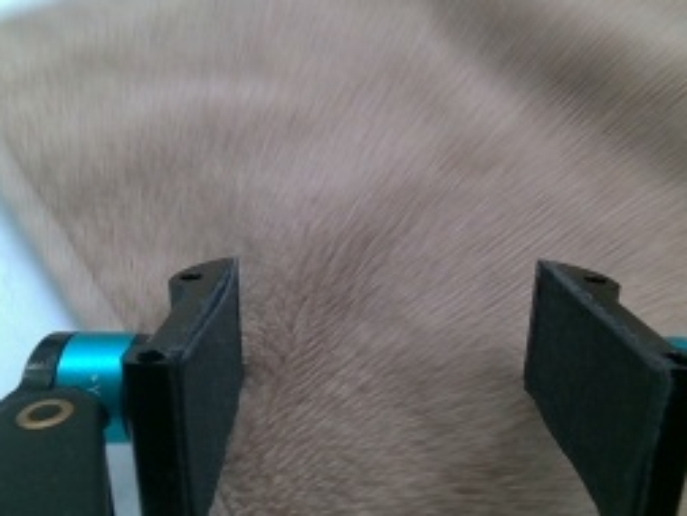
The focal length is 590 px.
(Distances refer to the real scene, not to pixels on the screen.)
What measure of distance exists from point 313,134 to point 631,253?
0.245 ft

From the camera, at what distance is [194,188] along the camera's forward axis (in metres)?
0.132

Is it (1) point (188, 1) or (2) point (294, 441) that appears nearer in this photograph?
(2) point (294, 441)

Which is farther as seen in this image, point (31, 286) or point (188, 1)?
point (188, 1)

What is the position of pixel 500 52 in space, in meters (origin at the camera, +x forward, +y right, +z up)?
(0.159, 0.042, 0.054)

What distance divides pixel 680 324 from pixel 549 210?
3.8 cm

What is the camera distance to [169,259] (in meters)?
0.120

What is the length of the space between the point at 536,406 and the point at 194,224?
7.8 cm

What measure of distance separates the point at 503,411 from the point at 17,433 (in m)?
0.078

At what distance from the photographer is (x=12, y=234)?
123 millimetres

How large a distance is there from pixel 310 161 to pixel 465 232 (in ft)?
0.127

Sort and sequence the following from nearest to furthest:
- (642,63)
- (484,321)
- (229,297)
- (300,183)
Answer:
(229,297), (484,321), (300,183), (642,63)

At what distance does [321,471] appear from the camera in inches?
4.06

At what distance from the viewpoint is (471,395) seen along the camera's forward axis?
0.358 ft

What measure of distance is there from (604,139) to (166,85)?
108 mm

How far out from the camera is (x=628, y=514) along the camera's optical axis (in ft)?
0.226

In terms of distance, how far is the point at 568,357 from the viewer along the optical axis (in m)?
0.084

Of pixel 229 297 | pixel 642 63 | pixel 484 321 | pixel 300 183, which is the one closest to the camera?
pixel 229 297

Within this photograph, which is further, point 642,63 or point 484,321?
point 642,63

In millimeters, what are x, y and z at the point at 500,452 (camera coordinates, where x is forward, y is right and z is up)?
(107, 29, -35)

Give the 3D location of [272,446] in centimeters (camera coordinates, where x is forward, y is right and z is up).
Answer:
(10.4, -1.3, -3.4)

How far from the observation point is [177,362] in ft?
0.220

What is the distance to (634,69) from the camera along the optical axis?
6.13 inches
